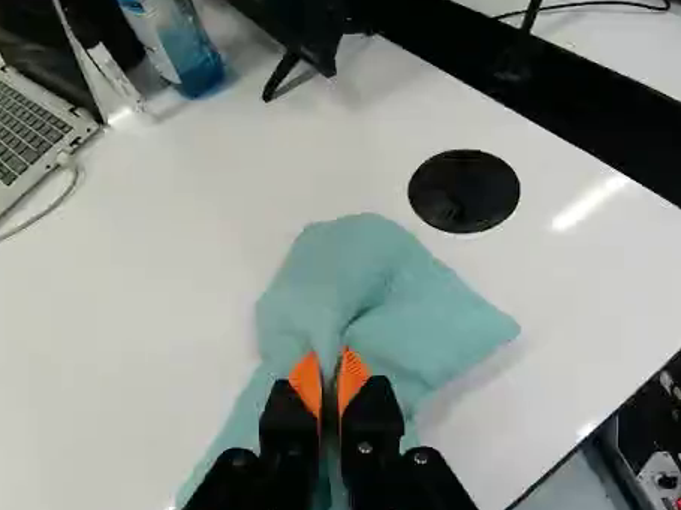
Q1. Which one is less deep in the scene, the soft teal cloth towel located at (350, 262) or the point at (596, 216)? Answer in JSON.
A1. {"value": "soft teal cloth towel located at (350, 262)"}

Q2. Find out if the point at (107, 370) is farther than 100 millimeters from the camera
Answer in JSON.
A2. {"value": true}

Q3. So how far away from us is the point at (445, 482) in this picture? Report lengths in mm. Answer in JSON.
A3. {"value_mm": 106}

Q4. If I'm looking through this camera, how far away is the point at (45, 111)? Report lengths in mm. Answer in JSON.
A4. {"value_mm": 474}

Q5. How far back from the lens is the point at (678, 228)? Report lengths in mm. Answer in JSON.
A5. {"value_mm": 270}

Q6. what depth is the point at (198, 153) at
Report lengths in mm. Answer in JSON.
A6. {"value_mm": 401}

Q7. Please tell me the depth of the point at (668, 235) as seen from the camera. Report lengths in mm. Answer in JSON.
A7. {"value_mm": 268}

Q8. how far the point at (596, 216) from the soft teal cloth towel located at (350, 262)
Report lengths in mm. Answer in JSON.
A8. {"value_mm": 200}

